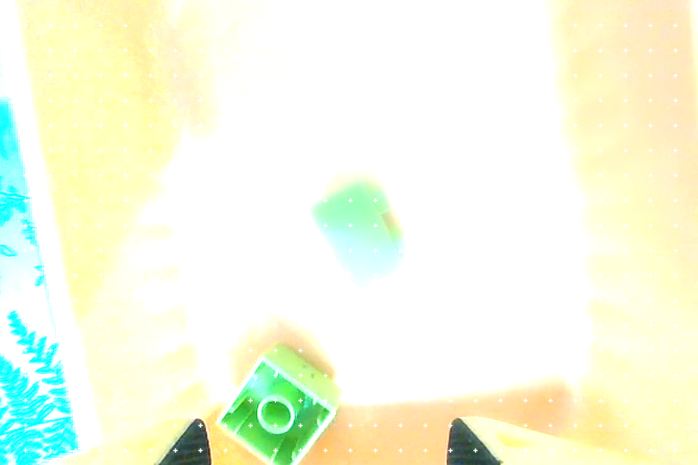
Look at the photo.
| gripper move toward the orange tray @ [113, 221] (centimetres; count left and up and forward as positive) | [6.3, 2.4, 6.1] |
